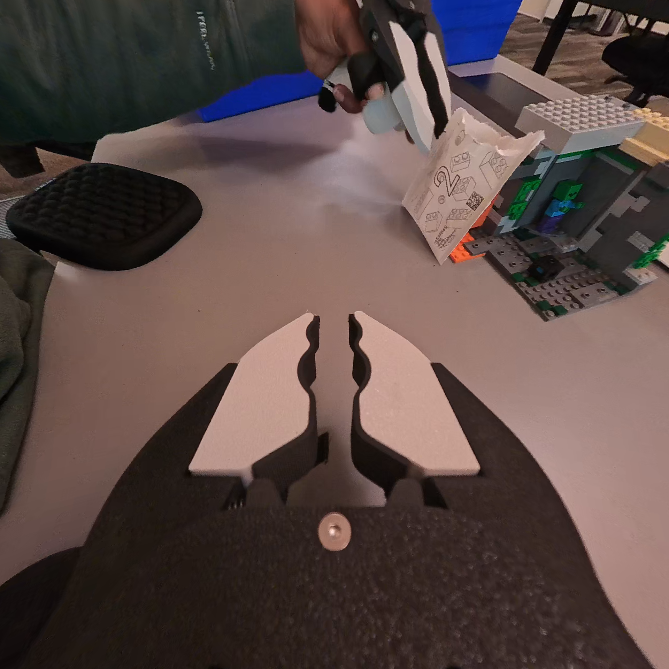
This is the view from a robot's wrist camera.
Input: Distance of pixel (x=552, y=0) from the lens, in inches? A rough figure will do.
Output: 137 inches, roughly.
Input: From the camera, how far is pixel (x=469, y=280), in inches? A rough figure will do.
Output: Depth: 10 inches.
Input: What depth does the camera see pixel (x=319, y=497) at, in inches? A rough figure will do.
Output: Roughly 6 inches from the viewpoint.
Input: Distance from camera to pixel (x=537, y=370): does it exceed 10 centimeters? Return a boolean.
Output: true
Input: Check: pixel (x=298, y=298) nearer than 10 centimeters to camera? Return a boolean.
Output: false
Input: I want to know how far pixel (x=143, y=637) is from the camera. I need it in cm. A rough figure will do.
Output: It's about 4 centimeters away.
